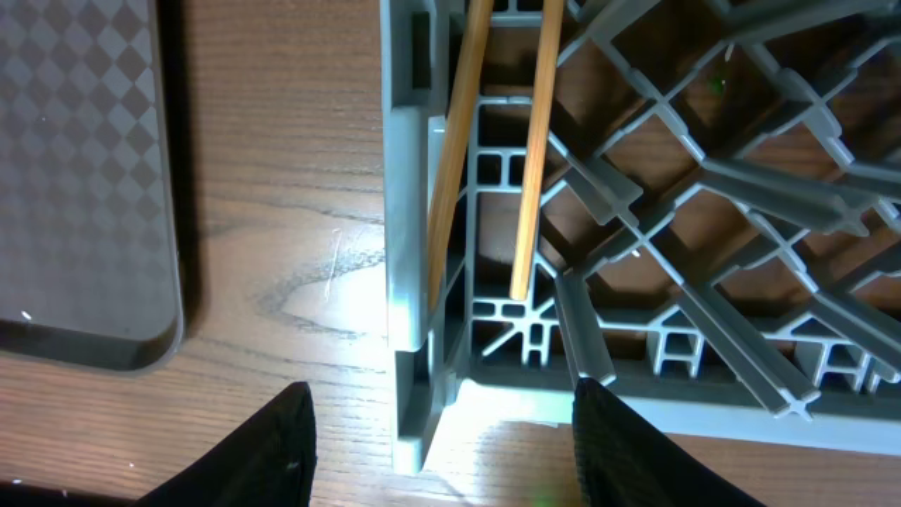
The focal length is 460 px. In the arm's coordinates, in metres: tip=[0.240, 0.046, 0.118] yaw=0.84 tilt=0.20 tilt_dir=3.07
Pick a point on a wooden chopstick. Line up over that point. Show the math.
Wooden chopstick: pixel (549, 42)
Going straight down, the gripper lands at: (482, 252)
Error right in the image ≈ 0.025 m
Error up in the image ≈ 0.088 m
Image right, in the arm's axes = (cos(yaw), sin(yaw)) = (cos(0.84), sin(0.84)) = (0.667, 0.745)
Image up, in the arm's axes = (-sin(yaw), cos(yaw)) = (-0.745, 0.667)
Move = error right · image right + error up · image up = 0.025 · (0.667, 0.745) + 0.088 · (-0.745, 0.667) = (-0.049, 0.077) m
Target = tip + move = (0.240, 0.046) + (-0.049, 0.077) = (0.191, 0.123) m
Length of the move = √((-0.049)² + 0.077²) = 0.091 m
Already lined up (within 0.02 m)? 0.091 ≥ 0.02, so no
